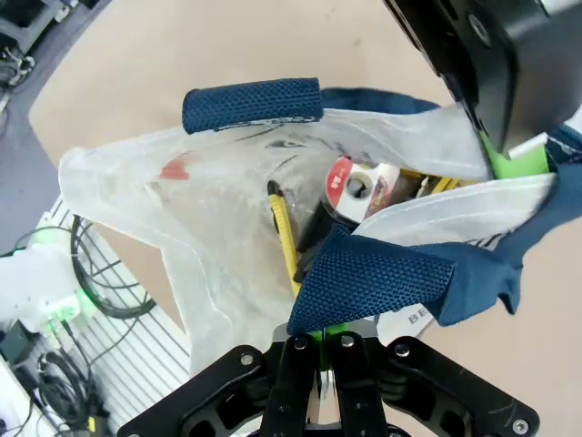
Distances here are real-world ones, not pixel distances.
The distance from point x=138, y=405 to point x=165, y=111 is 32.9 in.
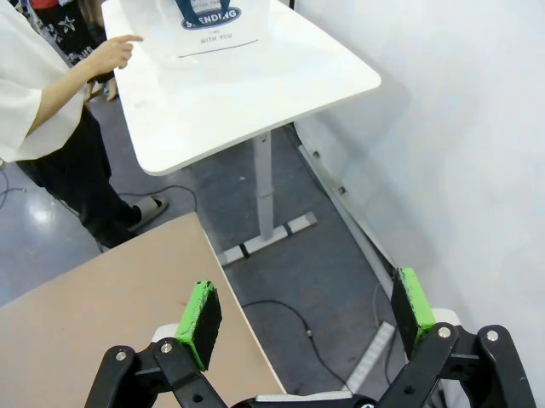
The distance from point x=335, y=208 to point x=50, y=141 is 52.1 in.
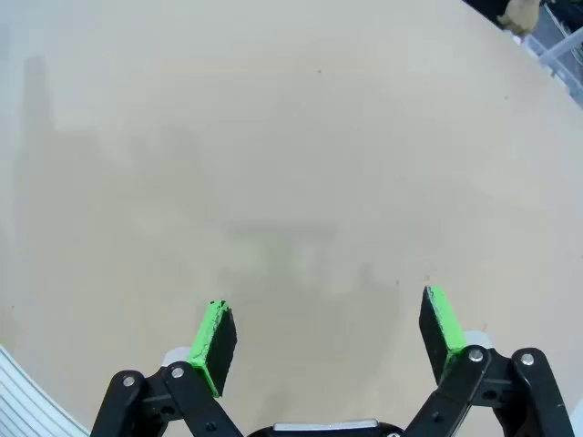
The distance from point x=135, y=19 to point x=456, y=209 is 14.0 in.
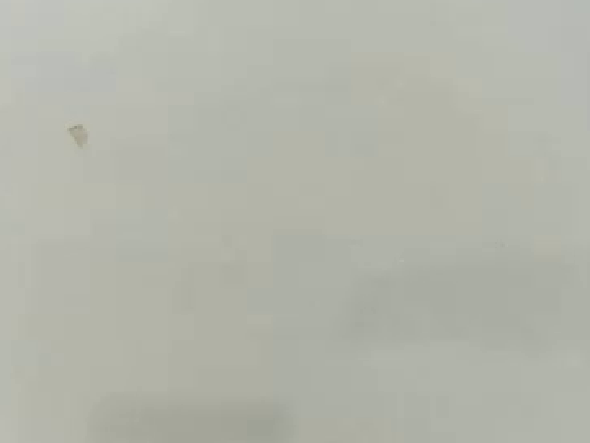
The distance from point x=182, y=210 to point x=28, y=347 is 3.7 in.
